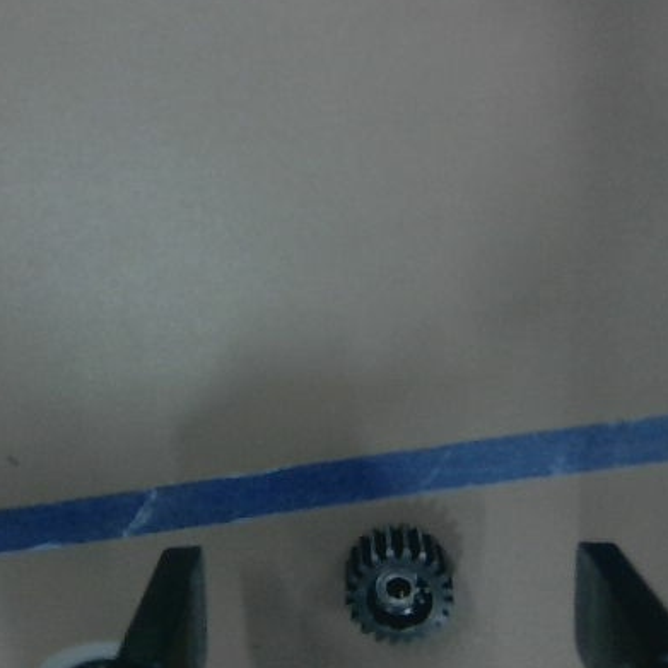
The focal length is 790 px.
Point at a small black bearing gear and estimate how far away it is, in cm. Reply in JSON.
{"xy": [398, 597], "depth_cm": 16.5}
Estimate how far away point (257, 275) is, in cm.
15.8
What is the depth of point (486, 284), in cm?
15.7
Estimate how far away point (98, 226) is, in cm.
15.7
